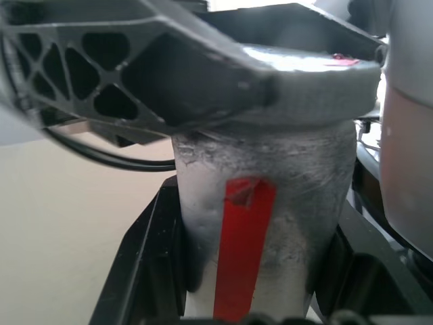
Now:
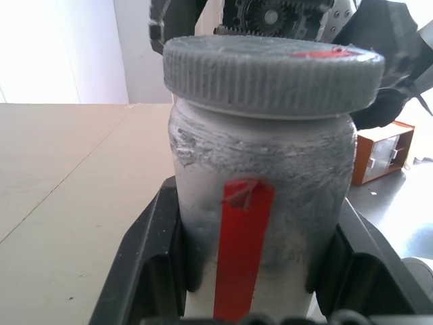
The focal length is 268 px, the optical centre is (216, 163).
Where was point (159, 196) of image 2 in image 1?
on the gripper
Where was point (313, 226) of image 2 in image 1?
on the gripper
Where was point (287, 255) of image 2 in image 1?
on the gripper
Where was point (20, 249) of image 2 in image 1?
out of view
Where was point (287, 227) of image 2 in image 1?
on the gripper
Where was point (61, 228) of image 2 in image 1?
out of view
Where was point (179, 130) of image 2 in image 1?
moved
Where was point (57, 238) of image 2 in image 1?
out of view
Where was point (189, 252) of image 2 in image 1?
on the gripper
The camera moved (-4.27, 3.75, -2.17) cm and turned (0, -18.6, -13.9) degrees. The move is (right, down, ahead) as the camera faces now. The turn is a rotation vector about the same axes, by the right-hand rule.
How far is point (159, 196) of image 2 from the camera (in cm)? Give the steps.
In image 1: it moves with the camera, so can't triangulate
Estimated depth ≈ 7.4 cm
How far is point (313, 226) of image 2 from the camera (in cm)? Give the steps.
In image 1: it moves with the camera, so can't triangulate
Estimated depth ≈ 6.0 cm
